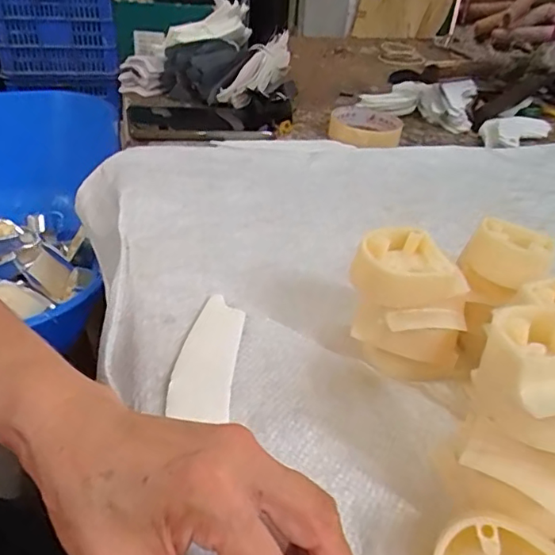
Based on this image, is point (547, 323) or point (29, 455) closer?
point (29, 455)

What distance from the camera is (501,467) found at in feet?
0.746

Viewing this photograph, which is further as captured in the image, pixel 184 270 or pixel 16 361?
pixel 184 270

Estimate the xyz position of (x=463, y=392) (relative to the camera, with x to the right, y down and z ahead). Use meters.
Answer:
(0.112, 0.069, 0.324)

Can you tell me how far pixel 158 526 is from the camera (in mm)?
185

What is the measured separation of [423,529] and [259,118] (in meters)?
0.506

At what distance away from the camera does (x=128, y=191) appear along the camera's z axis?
455 millimetres

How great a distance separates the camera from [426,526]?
0.251 m

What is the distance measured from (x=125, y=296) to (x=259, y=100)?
352 mm

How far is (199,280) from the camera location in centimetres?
38.6

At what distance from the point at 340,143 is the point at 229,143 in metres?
0.129

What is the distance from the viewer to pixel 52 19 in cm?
172.5

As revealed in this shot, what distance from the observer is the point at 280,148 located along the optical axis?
22.96 inches

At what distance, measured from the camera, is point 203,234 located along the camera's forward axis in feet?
1.436

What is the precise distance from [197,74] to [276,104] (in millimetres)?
100

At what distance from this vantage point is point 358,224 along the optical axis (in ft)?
1.525

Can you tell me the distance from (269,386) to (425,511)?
0.349 feet

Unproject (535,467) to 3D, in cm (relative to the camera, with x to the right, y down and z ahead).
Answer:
(10.6, 7.8, 22.1)

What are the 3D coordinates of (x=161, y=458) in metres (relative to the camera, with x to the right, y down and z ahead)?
(-0.041, 0.064, 0.189)

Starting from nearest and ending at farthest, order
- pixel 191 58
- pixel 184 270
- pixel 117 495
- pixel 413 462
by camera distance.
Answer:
1. pixel 117 495
2. pixel 413 462
3. pixel 184 270
4. pixel 191 58

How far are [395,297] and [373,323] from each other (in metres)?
0.024

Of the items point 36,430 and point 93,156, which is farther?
point 93,156

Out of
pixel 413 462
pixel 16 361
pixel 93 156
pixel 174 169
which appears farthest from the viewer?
pixel 93 156
